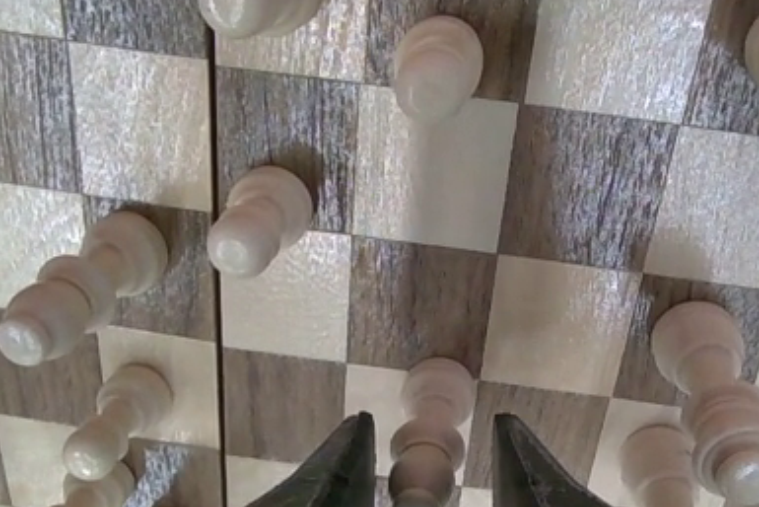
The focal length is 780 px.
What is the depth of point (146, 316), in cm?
17.2
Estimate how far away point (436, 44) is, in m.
0.122
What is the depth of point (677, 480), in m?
0.163
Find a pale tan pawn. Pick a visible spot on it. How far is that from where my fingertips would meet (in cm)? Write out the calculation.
Where the fingertips would meet: pixel (433, 431), depth ≈ 14.9 cm
Pale tan pawn: pixel (744, 456), depth ≈ 12.1 cm
Ahead = object depth - fingertip depth = 12.1 - 14.9 = -2.8 cm
Right of the fingertips ≈ 4.9 cm
Down from the fingertips ≈ 0.0 cm
Distance = sqrt(ahead^2 + right^2 + down^2) = sqrt((-2.8)^2 + 4.9^2 + 0.0^2) = 5.6 cm
